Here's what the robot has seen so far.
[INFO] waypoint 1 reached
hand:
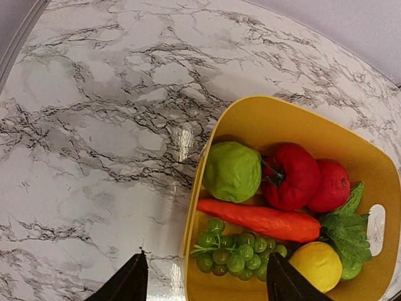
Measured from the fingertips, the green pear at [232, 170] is 12.1 centimetres away.
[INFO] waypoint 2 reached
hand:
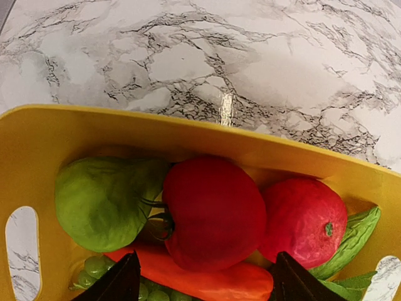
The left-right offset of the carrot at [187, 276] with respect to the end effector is 1.4 centimetres to the left.
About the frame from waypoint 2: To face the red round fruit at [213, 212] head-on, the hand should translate 0.4 centimetres to the right and 1.5 centimetres up.
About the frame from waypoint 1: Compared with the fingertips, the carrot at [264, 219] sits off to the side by 6.9 centimetres to the right.
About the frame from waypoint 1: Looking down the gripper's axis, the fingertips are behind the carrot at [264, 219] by 11.8 centimetres.
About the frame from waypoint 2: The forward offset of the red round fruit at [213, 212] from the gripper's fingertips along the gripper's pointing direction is 2.3 centimetres.
